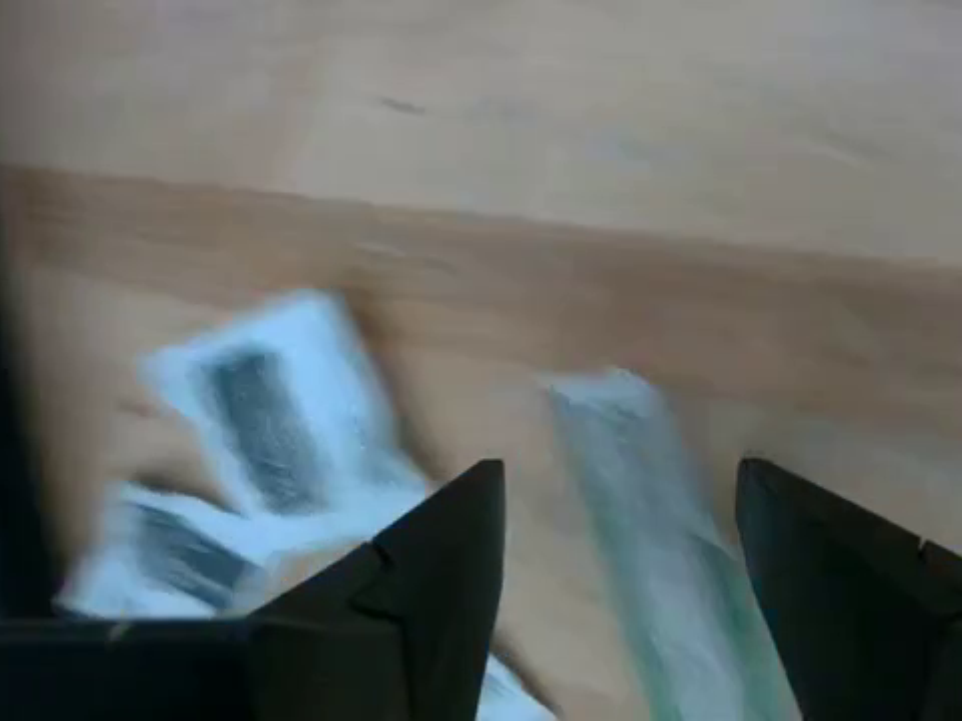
Is the white sachet further left than the gripper is? Write 1 for yes and 0 for no.
Answer: 1
Tell me how to nudge the arm so it's aiming right at the slim pale-green strip packet. Report lengths in cm. A rough figure will do.
Answer: 1 centimetre to the right and 2 centimetres down
The white sachet: still ahead of the fingertips after they advance 1.2 centimetres in the direction they face? Write 1 for yes and 0 for no.
Answer: 1
